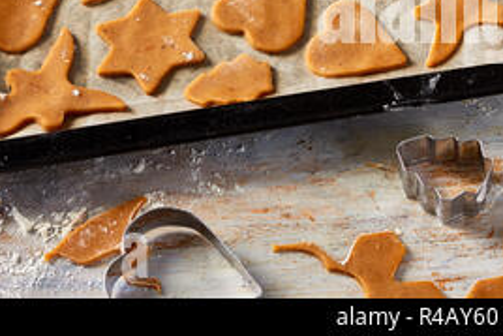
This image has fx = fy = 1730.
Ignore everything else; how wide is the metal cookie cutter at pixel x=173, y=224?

My estimate is 73 millimetres.

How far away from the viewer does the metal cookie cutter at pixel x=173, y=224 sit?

Estimated at 856 millimetres.

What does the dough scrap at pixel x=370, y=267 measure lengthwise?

85 millimetres.

